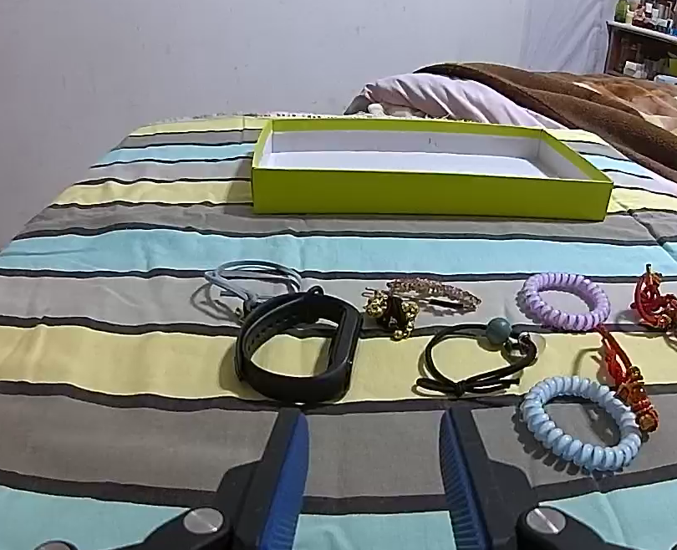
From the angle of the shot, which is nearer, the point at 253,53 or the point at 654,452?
the point at 654,452

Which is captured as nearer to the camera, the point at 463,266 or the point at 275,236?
the point at 463,266

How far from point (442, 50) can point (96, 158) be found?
3.962ft

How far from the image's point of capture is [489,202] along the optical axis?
0.364 m

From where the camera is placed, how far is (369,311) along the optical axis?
25.5 cm

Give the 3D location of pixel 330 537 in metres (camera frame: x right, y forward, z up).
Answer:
(-0.004, 0.153, -0.086)

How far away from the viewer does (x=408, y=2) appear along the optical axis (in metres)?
1.527

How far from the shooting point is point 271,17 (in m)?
1.338

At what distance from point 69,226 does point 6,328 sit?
0.386ft

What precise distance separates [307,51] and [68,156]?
75.2 centimetres

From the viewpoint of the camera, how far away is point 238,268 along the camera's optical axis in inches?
11.78

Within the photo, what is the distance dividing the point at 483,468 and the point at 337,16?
1578 mm

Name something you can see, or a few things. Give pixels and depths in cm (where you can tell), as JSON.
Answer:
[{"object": "lilac coil band", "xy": [565, 301]}, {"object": "gold-toned clip", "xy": [421, 301], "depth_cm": 27.8}, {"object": "grey-blue elastic", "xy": [246, 280]}, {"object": "red knotted cord", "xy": [626, 380]}, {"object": "black wristband", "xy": [300, 347], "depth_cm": 24.3}, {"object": "striped cover", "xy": [87, 501], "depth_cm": 15.8}]

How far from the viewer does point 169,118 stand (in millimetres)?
1334

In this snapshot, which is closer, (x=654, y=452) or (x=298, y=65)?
(x=654, y=452)

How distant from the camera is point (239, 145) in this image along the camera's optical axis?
50.8cm

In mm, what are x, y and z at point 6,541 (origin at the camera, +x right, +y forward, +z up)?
(-121, 138, -93)

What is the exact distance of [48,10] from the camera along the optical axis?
1009 millimetres
